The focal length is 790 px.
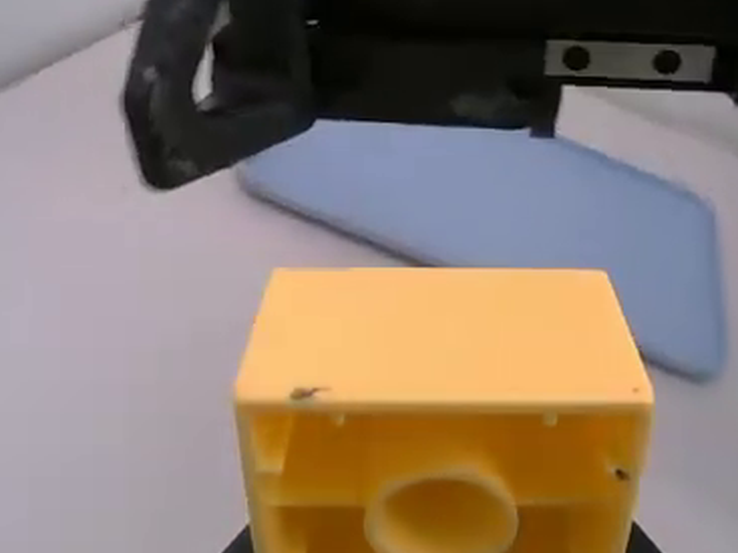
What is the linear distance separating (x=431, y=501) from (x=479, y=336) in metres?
0.014

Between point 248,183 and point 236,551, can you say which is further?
point 248,183

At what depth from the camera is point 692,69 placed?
16.2cm

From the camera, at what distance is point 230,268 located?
0.504 meters

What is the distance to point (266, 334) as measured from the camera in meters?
0.067

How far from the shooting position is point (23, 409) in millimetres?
388

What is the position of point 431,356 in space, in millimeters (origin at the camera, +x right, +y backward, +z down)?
(5, -63, 6)

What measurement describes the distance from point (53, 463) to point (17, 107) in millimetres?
312

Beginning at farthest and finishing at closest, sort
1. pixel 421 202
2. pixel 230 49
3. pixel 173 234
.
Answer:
pixel 421 202 > pixel 173 234 > pixel 230 49

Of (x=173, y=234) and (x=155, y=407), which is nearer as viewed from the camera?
(x=155, y=407)

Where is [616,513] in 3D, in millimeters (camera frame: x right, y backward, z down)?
(20, -63, 19)

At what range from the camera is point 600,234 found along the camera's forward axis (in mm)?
649

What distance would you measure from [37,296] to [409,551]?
1.386 ft

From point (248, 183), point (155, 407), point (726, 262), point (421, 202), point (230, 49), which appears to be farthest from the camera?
point (726, 262)

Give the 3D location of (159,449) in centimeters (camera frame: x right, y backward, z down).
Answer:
(-10.0, -38.9, 8.3)

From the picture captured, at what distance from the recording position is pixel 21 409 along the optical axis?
1.271 feet

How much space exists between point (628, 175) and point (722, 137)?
234 millimetres

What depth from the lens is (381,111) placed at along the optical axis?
0.176 m

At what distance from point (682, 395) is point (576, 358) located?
0.507 meters

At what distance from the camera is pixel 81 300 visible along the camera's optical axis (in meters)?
0.451

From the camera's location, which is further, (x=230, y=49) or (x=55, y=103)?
(x=55, y=103)

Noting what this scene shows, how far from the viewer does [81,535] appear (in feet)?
1.135

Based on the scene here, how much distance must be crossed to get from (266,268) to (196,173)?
401 millimetres
